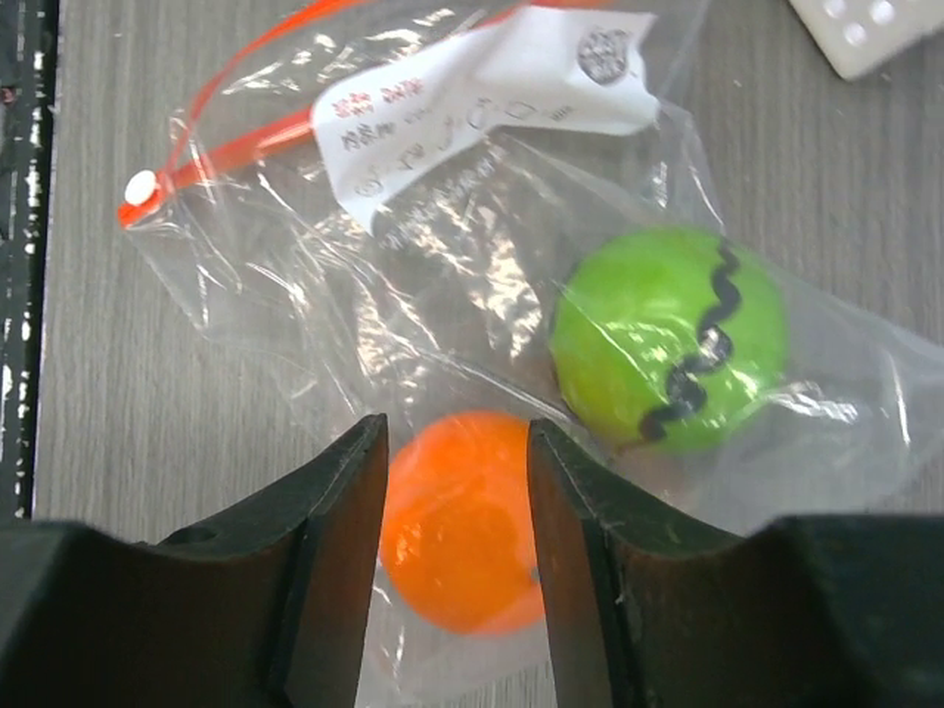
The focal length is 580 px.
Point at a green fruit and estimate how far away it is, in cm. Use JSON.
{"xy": [670, 332], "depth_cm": 18.7}
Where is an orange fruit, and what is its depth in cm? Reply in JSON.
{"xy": [457, 534], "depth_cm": 18.3}
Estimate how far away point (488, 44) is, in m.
0.180
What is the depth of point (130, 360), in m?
0.250
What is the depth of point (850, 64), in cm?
25.3
